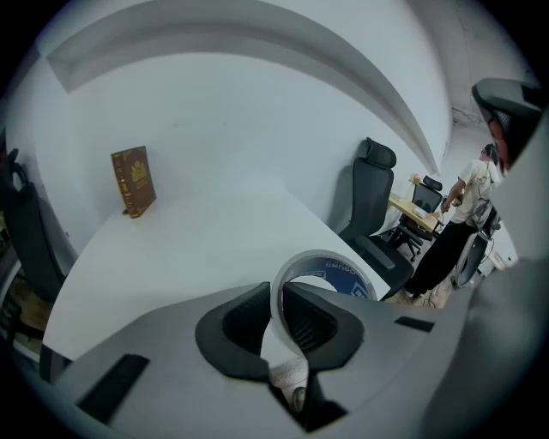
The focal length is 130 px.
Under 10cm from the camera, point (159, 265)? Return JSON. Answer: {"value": false}
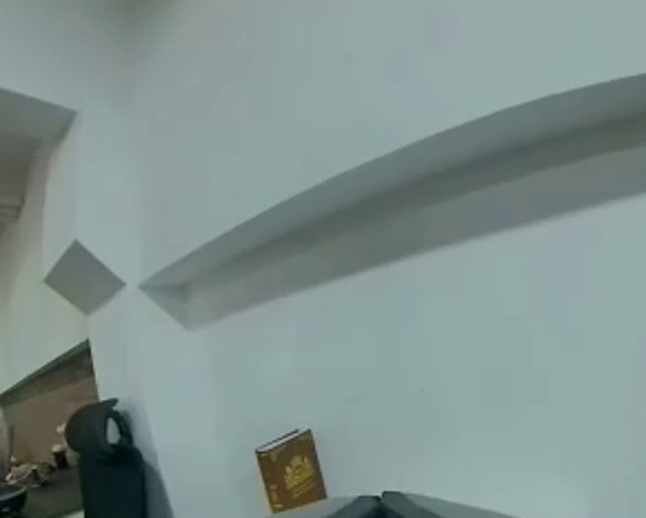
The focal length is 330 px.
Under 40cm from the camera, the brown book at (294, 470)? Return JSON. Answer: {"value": false}
